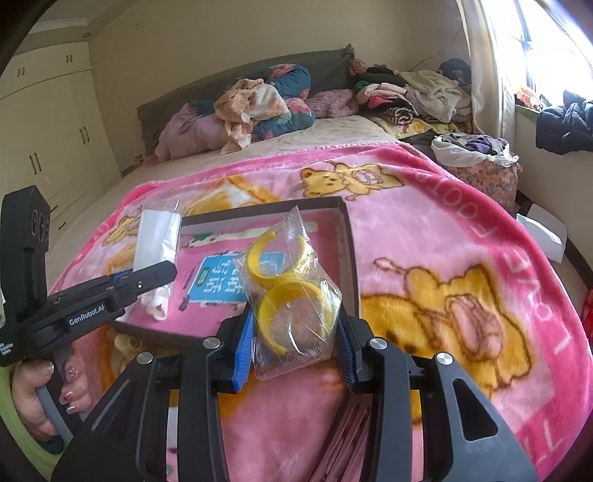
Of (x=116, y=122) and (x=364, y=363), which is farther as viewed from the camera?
(x=116, y=122)

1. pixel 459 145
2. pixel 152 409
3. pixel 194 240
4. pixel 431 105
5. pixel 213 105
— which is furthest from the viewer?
pixel 213 105

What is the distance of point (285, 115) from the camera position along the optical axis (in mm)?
1030

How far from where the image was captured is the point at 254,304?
10.9 cm

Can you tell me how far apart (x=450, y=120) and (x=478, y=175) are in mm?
520

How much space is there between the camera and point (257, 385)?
0.163m

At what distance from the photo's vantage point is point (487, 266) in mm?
196

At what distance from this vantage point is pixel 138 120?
1.853 m

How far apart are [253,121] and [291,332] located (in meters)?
1.186

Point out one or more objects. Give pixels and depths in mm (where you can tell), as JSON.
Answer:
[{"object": "brown comb", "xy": [351, 437]}, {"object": "pink blanket", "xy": [463, 260], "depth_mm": 219}]

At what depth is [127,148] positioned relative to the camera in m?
2.041

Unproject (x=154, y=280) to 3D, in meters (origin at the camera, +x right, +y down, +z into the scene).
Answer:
(-0.109, 0.028, 0.152)

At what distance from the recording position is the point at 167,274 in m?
0.165

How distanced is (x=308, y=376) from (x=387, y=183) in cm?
38.5

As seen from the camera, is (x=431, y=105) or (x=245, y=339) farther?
(x=431, y=105)

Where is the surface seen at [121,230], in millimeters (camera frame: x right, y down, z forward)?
(-486, -38, 502)

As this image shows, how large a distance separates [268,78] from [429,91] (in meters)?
1.053

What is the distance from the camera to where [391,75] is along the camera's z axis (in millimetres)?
1257
